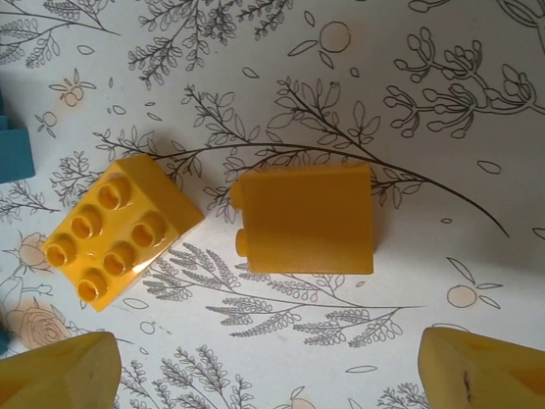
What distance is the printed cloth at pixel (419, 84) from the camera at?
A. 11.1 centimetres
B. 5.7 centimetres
A
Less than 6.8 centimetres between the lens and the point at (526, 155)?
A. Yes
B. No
B
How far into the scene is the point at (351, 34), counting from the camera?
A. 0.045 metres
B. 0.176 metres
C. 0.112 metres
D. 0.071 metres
C
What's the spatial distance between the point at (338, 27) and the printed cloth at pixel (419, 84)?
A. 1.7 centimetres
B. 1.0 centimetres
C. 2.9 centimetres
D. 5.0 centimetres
C
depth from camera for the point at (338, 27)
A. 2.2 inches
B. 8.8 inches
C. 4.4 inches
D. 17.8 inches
C
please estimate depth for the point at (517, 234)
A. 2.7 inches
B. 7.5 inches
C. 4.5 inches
C
